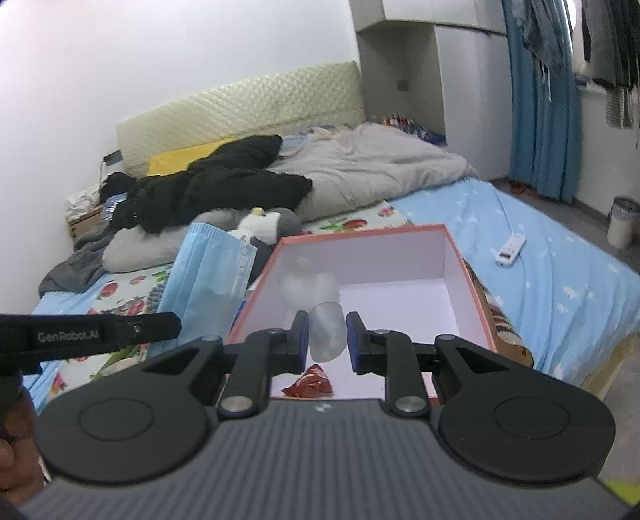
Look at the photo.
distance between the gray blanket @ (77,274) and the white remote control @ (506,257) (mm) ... 1271
